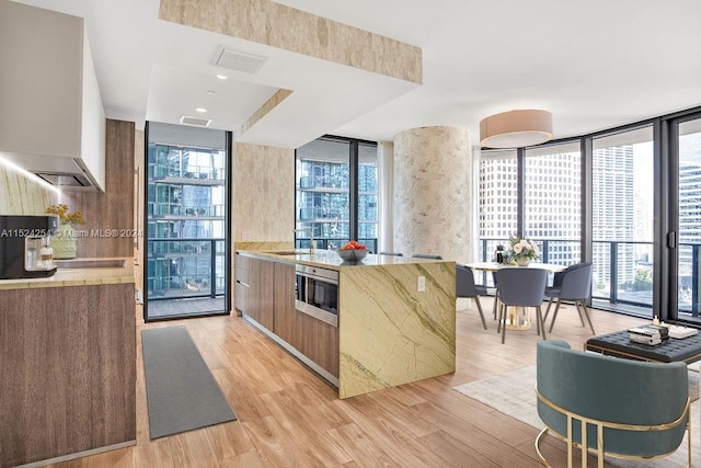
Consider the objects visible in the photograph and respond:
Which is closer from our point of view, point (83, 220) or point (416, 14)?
point (416, 14)

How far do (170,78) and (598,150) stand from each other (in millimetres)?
6062

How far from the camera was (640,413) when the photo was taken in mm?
1642

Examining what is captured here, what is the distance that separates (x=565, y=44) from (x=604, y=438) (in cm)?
301

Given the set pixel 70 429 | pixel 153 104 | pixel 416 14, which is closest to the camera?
pixel 70 429

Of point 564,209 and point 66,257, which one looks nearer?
point 66,257

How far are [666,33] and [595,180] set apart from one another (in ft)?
11.4

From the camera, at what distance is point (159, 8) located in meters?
2.28

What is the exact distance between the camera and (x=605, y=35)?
10.5 feet

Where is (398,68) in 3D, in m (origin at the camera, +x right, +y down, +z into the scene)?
(0.38, -1.30, 3.20)

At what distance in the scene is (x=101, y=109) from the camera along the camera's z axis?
346 centimetres

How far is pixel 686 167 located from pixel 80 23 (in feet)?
21.6

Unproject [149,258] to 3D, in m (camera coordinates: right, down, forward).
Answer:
(-2.68, 0.32, 5.41)

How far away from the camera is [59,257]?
3.39 meters

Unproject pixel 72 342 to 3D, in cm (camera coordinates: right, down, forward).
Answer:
(-145, 56, 211)

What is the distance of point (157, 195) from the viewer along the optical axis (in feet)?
17.7

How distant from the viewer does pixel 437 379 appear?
3184mm

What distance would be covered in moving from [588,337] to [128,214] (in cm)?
522

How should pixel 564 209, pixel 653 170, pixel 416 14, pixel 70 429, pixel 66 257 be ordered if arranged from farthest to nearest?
pixel 564 209
pixel 653 170
pixel 66 257
pixel 416 14
pixel 70 429

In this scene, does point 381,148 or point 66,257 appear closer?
point 66,257

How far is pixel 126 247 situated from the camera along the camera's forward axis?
4379 millimetres

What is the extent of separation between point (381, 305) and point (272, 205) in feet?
10.9

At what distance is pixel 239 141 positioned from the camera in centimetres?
561
